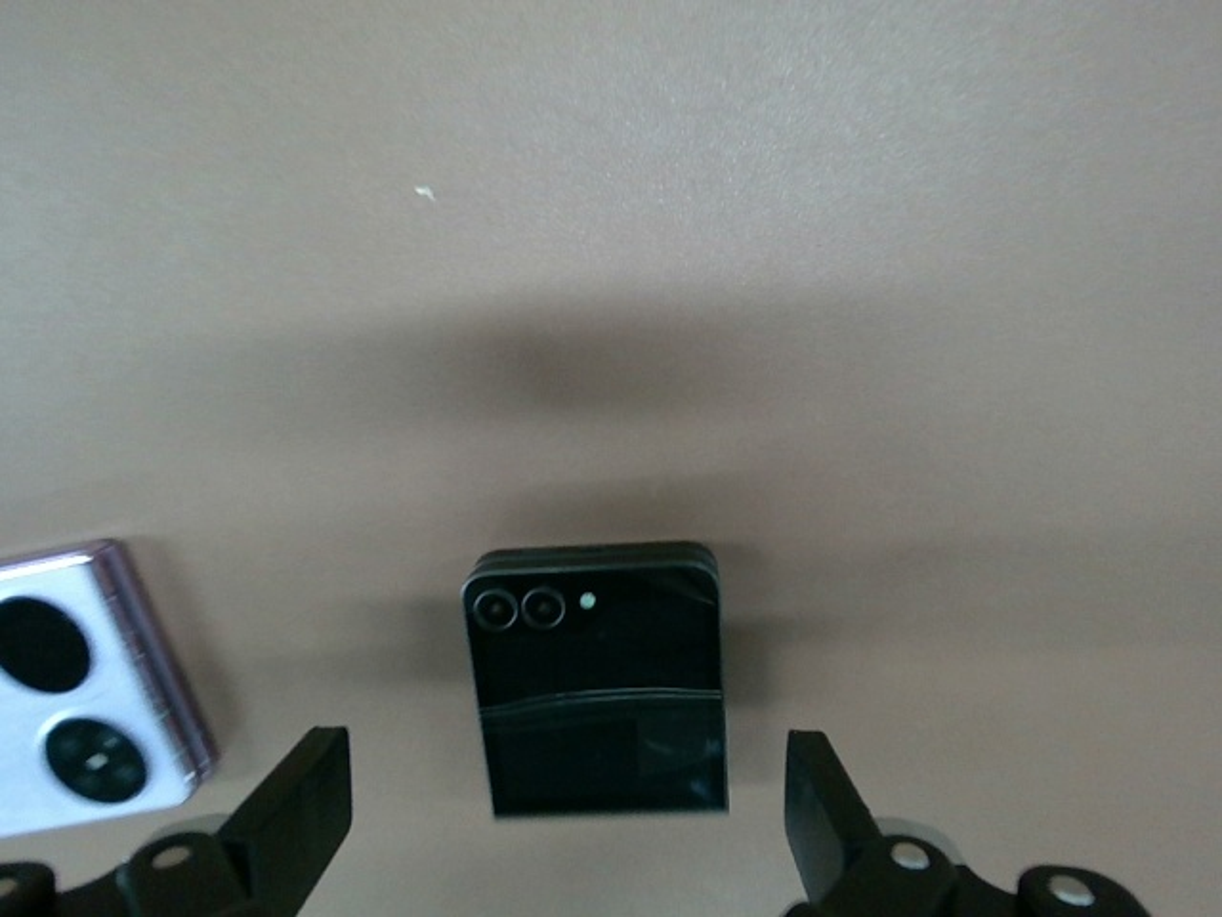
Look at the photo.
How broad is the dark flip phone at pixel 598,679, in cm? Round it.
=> Close to 7 cm.
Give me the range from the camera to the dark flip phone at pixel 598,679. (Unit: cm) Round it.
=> About 21 cm from the camera.
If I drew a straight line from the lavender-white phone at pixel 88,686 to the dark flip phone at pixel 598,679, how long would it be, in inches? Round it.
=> About 6 in.
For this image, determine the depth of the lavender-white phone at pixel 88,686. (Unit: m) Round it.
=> 0.21 m from the camera.
